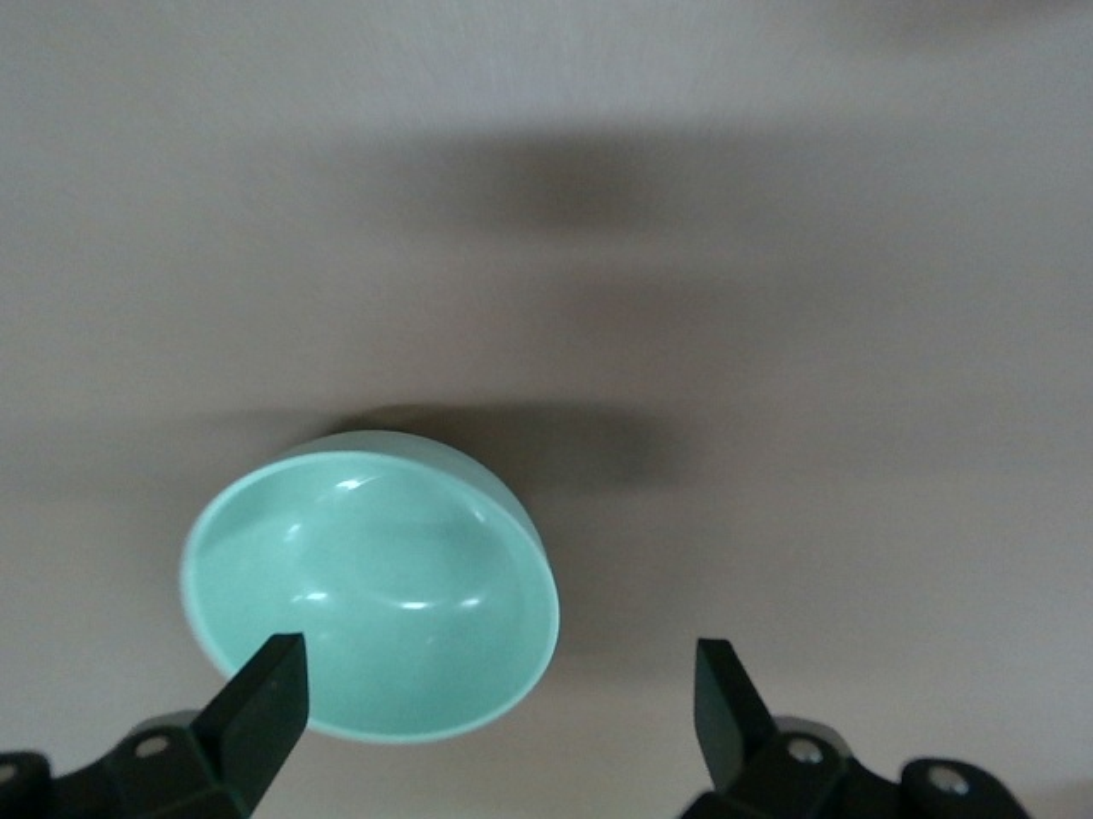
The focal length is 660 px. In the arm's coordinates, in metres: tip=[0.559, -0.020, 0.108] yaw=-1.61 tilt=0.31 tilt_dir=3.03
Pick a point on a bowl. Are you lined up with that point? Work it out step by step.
Bowl: pixel (371, 609)
Going straight down, the gripper lands at: (526, 441)
Gap right in the image ≈ -0.068 m
Gap up in the image ≈ -0.073 m
Image right, in the arm's axes = (cos(yaw), sin(yaw)) = (cos(-1.61), sin(-1.61)) = (-0.039, -0.999)
Image up, in the arm's axes = (-sin(yaw), cos(yaw)) = (0.999, -0.039)
Move = gap right · image right + gap up · image up = -0.068 · (-0.039, -0.999) + (-0.073) · (0.999, -0.039) = (-0.070, 0.071) m
New position = tip + move = (0.559, -0.020) + (-0.070, 0.071) = (0.489, 0.051) m
Length of the move = √((-0.070)² + 0.071²) = 0.100 m
Lined up (within 0.02 m)? 0.100 ≥ 0.02, so no
